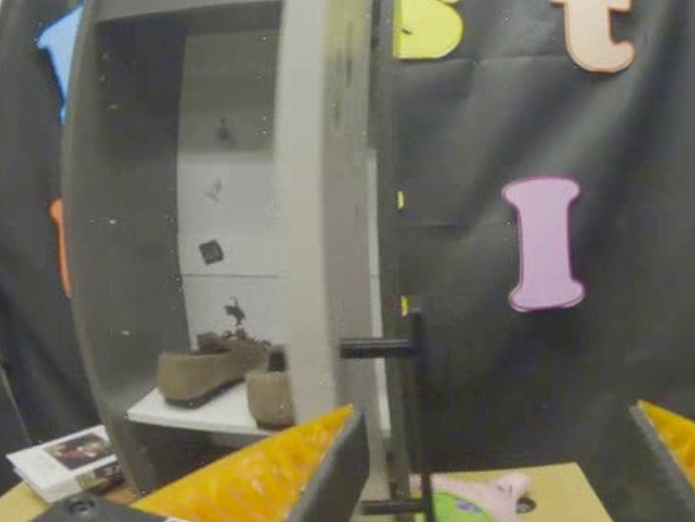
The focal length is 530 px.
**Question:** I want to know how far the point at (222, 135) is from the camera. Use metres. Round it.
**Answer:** It's about 0.86 metres away.

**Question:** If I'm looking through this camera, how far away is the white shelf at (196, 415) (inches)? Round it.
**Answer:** It's roughly 26 inches from the lens.

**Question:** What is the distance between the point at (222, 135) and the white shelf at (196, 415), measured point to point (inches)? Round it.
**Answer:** It's about 20 inches.

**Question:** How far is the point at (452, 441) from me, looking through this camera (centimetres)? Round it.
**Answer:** Somewhere near 117 centimetres.

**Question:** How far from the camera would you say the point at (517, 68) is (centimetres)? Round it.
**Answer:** It's about 103 centimetres away.

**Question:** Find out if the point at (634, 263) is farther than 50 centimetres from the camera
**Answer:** yes

